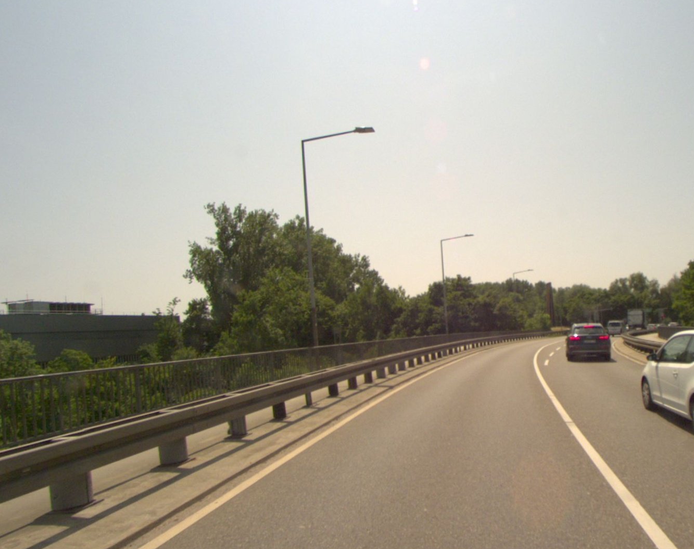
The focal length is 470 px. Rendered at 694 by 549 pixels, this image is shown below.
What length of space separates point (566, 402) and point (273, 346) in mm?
51757

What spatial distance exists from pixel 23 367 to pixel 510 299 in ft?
178

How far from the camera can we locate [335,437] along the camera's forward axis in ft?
24.9

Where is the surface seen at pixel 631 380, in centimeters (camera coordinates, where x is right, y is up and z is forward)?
(831, -303, 1220)

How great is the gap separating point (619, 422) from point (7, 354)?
66008 mm

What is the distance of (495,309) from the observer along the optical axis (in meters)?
58.6

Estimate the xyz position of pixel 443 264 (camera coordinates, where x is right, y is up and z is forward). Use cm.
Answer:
(773, 86, 3719)

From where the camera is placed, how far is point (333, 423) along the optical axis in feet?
28.1

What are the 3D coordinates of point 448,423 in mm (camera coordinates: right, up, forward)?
(1768, -2593, 7922)

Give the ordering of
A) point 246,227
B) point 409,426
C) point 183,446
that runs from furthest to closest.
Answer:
1. point 246,227
2. point 409,426
3. point 183,446

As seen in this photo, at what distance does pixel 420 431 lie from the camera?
748 centimetres

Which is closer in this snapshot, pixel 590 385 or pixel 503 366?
pixel 590 385

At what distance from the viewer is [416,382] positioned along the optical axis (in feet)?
47.4

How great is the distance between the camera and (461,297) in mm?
60990

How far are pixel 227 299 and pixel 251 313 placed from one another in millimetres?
25338

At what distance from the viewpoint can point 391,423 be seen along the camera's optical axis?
8423mm

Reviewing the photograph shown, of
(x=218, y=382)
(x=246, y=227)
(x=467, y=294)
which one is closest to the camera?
(x=218, y=382)

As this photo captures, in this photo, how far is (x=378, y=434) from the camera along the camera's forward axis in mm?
7556

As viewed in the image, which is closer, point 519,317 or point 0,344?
point 0,344

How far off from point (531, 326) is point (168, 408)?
209 ft

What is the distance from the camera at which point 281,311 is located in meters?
61.9

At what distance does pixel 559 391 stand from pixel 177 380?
8623mm
